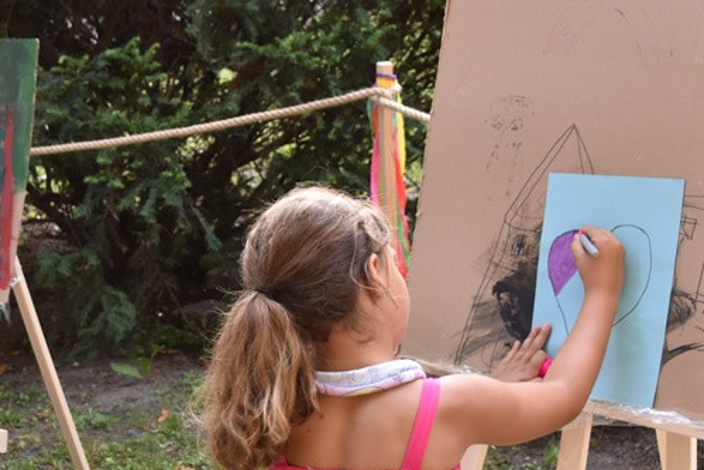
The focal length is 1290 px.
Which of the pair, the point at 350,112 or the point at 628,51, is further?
the point at 350,112

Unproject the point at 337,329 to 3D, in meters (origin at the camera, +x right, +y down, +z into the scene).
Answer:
(-0.02, 0.14, 1.88)

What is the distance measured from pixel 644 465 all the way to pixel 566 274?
6.62ft

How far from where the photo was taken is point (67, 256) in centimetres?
485

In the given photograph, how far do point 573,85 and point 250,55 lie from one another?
8.84 ft

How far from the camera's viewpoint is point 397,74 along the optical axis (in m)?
5.11

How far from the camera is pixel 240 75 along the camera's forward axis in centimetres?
498

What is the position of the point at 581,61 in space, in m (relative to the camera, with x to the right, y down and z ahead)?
(0.39, -0.29, 2.25)

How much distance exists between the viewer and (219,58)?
4934mm

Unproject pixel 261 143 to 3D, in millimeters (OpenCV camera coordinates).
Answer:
(-368, -372, 5242)

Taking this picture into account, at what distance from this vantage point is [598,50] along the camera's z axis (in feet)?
7.33

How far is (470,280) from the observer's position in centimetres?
239

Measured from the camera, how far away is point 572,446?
7.60 feet

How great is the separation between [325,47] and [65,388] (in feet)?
5.36

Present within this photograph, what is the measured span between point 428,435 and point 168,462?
8.30 ft

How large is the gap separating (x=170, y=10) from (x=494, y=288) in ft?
10.9

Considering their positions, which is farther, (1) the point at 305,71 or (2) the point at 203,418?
(1) the point at 305,71

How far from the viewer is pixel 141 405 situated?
4.71 m

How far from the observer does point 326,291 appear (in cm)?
185

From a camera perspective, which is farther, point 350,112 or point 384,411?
point 350,112

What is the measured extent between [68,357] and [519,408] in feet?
11.4

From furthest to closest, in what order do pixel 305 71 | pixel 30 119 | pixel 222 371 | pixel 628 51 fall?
pixel 305 71 → pixel 30 119 → pixel 628 51 → pixel 222 371

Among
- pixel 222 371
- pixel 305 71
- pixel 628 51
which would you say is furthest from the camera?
pixel 305 71
